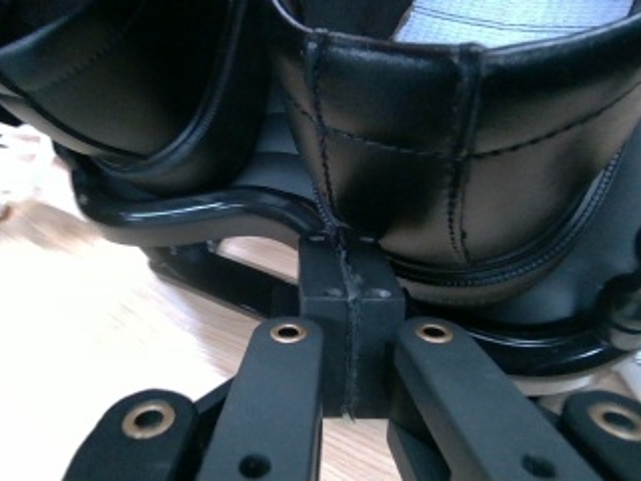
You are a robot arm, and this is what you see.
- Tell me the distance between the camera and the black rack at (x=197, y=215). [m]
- 0.187 m
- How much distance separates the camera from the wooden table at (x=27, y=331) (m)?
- 0.305 m
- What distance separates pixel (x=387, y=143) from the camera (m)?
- 0.072 m
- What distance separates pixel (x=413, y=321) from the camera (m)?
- 0.080 m
